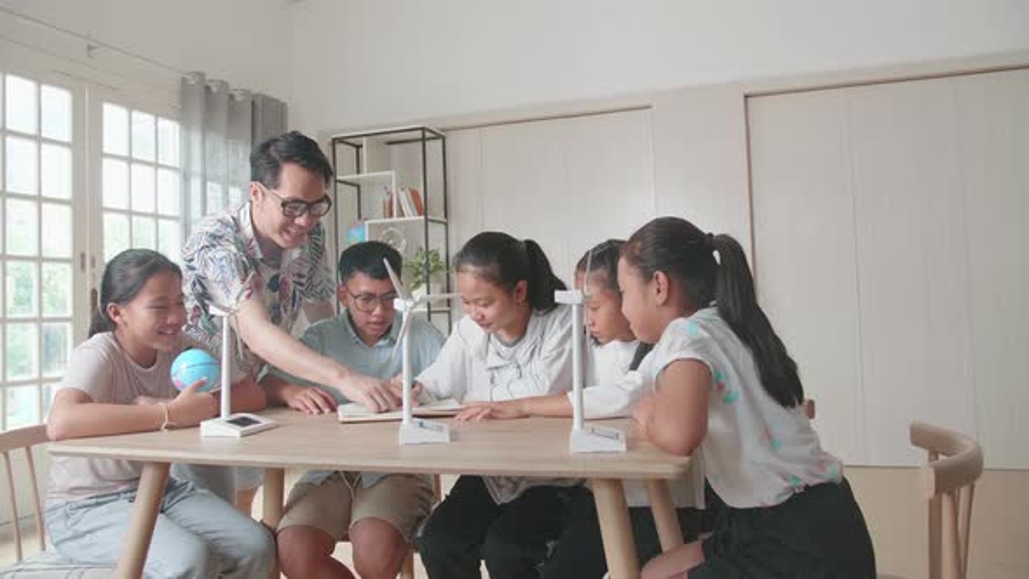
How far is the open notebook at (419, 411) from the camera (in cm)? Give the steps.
Endpoints: (336, 413), (461, 408)
Physical size ≈ 25.8 cm
Size in pixels = √((461 - 336)² + (413 - 408)²) = 125 px
Focal length ≈ 760 px
Distance = focal length × physical size / size in pixels = 760 × 25.8 / 125 = 156.9 cm
